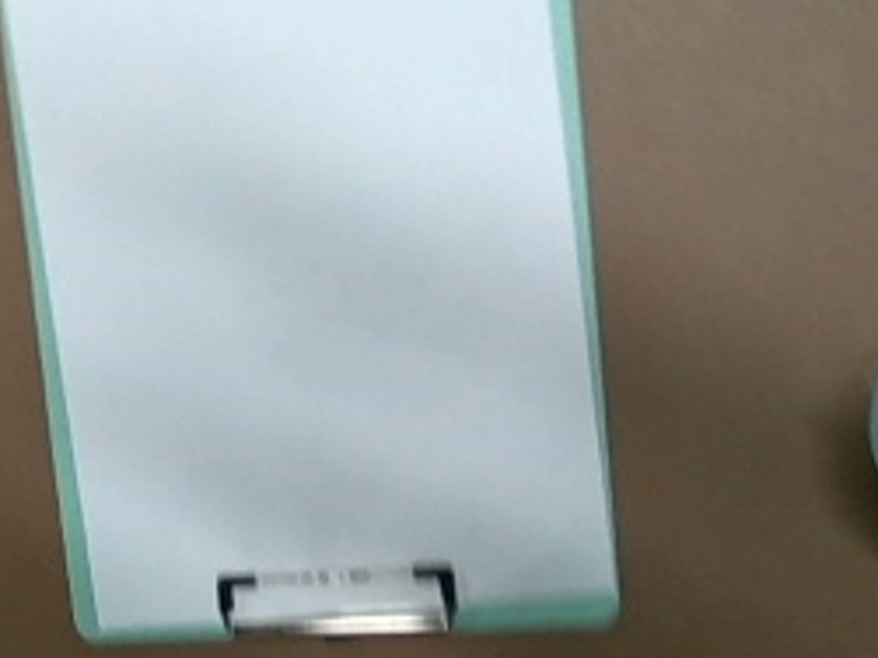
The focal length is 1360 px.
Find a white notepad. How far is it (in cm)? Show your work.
Location: (295, 85)
Edge pixels: (36, 283), (585, 217)
Size in the image = √((585 − 36)² + (283 − 217)²) = 553 px
Physical size ≈ 21.9 cm
Distance from the camera = focal length × physical size / size in the image = 1360 × 21.9 / 553 = 53.9 cm
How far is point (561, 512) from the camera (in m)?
0.524
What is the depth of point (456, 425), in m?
0.527
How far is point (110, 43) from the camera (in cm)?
53.5
